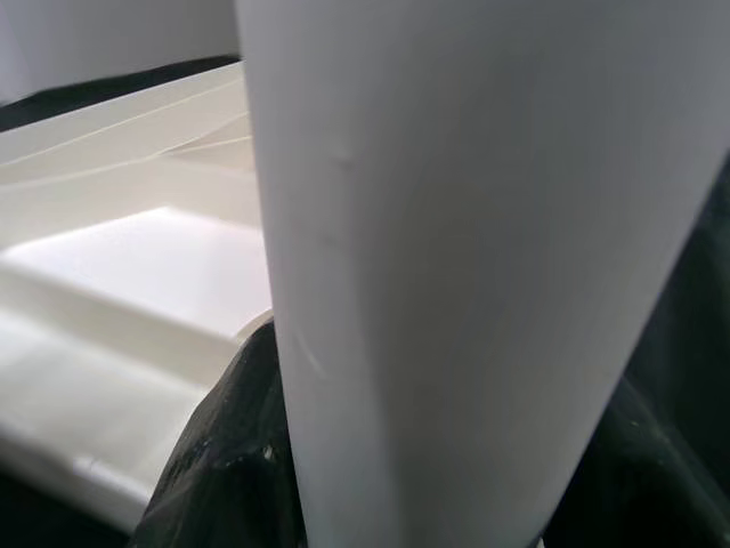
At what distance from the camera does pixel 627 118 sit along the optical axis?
0.048 m

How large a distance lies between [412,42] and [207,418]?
0.051 metres

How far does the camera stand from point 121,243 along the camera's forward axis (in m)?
0.271

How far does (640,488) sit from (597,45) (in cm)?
5.1

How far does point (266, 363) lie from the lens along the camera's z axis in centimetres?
6.5

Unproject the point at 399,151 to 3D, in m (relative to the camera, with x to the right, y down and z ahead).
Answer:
(0.004, -0.012, 0.049)

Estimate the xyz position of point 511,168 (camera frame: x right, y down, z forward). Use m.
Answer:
(0.015, -0.010, 0.047)

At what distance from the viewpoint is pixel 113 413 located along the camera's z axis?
170 millimetres

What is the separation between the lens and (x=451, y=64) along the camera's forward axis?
44mm

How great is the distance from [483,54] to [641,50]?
0.016 metres

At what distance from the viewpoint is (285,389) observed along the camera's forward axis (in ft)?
0.212

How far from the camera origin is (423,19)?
44mm

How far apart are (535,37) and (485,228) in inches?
0.73

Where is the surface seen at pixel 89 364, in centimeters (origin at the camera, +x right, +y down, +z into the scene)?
(-11.4, 4.1, 19.1)

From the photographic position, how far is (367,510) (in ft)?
0.192

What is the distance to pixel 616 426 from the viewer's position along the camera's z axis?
58mm

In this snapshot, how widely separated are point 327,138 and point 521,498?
0.163 feet
